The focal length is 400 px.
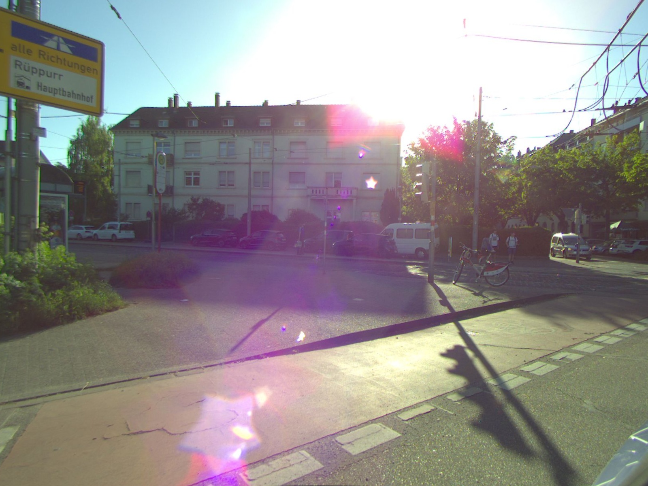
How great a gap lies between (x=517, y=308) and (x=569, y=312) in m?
0.89

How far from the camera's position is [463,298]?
28.1 feet

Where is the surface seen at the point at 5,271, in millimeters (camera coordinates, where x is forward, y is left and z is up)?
(5591, 4458, -388)

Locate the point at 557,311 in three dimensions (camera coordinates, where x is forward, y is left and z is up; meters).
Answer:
(7.81, -4.50, -1.27)

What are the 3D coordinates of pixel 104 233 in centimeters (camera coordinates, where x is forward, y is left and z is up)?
(3793, 2081, 90)

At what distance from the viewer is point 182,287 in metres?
8.93

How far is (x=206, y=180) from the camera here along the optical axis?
1934 inches

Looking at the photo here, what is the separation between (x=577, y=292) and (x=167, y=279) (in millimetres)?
10120

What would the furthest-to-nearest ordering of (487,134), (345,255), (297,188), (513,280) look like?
(297,188) > (487,134) > (345,255) > (513,280)

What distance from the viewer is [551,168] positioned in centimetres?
4897

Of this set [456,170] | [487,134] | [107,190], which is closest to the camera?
[487,134]

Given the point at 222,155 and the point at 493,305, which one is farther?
the point at 222,155

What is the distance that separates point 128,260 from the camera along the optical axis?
10658mm

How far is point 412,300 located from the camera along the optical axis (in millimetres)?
8192

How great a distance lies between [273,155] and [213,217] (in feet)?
41.9

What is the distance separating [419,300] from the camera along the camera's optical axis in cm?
819

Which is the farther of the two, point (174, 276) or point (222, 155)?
point (222, 155)

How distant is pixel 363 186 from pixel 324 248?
817 inches

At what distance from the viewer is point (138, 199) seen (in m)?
50.2

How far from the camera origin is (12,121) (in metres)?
6.39

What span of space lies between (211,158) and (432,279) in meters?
42.4

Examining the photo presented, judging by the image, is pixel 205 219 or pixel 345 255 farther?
pixel 205 219

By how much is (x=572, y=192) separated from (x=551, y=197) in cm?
488
